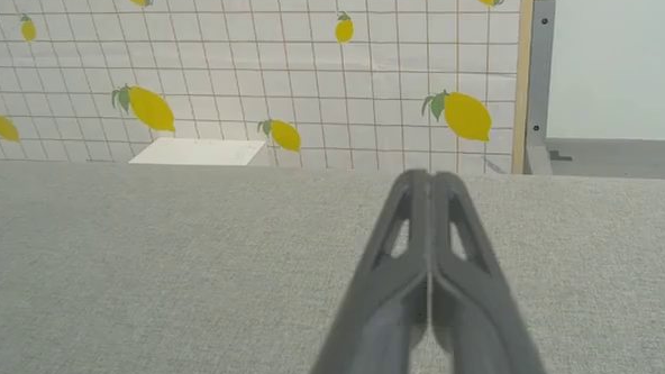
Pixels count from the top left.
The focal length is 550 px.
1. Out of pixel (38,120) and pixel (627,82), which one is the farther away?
pixel (38,120)
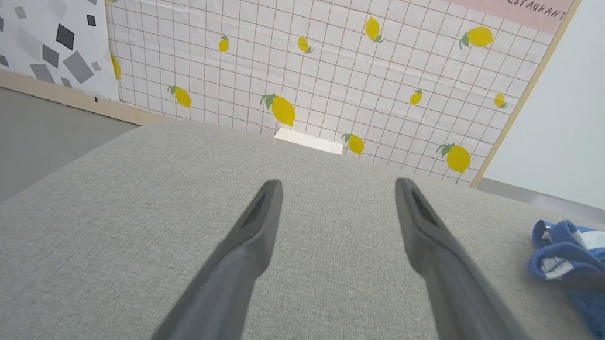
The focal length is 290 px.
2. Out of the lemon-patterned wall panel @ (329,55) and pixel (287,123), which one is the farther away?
pixel (287,123)
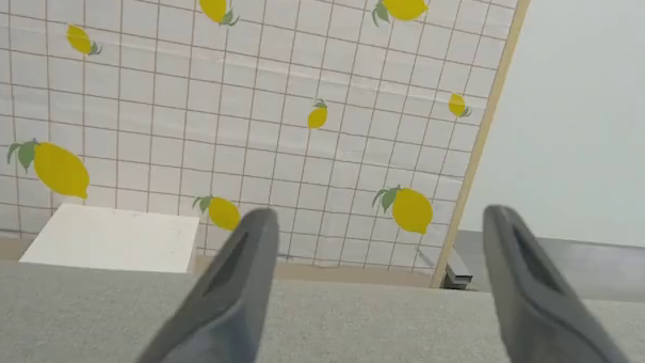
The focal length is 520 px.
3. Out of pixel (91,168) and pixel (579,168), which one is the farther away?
pixel (579,168)
